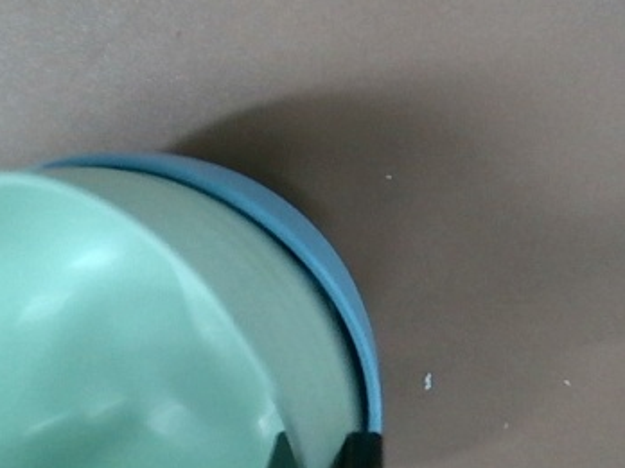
depth at the green bowl seen at x=85, y=359 - 207 millimeters
sensor-to-blue bowl seen at x=333, y=280 distance - 164 millimeters
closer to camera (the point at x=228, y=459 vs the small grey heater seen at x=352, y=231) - small grey heater not found
